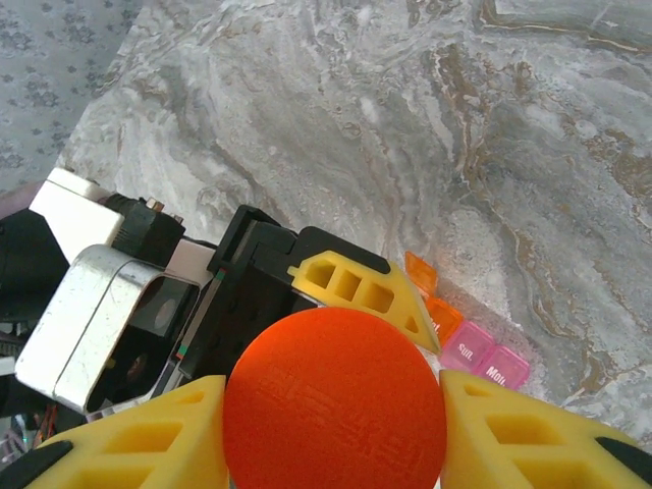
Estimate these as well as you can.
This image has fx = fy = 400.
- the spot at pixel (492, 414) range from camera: 71 mm
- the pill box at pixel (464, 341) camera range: 298 mm
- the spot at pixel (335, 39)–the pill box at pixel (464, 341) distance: 336 mm
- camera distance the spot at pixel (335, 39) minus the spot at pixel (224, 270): 258 mm
